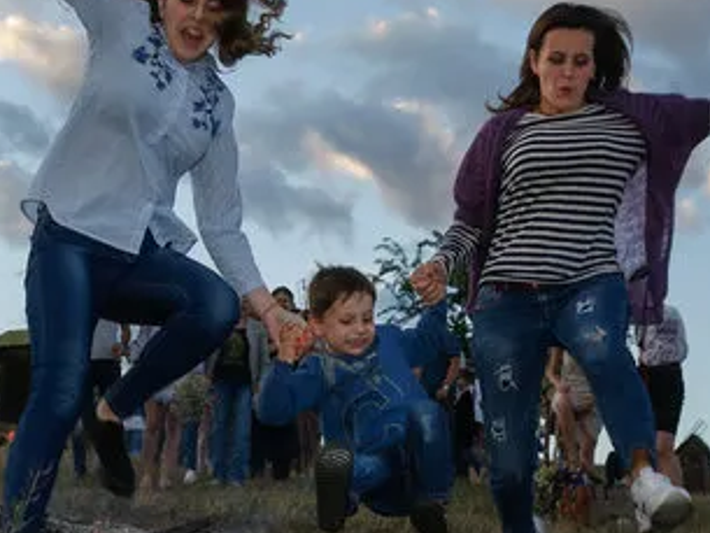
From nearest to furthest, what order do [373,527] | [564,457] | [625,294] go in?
[625,294] → [373,527] → [564,457]

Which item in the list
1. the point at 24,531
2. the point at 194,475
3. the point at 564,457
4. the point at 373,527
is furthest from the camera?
the point at 194,475

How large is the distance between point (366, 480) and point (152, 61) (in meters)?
2.56

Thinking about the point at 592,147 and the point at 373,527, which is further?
the point at 373,527

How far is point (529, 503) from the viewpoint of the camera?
5950 millimetres

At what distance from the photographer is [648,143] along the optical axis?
559 cm

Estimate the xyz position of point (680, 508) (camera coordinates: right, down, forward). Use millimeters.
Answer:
(1116, 830, 4778)

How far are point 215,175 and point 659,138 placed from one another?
1.84 metres

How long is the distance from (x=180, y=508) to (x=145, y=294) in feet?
18.9

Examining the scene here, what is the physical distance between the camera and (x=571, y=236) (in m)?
5.38

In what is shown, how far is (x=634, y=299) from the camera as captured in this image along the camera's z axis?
5861 mm

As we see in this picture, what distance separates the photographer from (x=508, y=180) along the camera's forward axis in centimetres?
562

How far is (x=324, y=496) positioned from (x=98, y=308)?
186cm

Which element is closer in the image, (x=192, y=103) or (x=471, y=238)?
(x=192, y=103)

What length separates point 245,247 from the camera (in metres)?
5.03

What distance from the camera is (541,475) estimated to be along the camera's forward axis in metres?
10.3

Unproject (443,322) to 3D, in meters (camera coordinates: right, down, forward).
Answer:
(0.41, 0.26, 6.52)

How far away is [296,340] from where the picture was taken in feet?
15.3

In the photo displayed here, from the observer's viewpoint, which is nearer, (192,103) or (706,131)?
(192,103)

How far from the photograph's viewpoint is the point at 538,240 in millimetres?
5415

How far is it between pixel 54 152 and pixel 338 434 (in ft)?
8.53

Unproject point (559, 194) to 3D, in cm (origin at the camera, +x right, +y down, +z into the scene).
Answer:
(80, -28, 544)

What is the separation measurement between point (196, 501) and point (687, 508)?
685cm
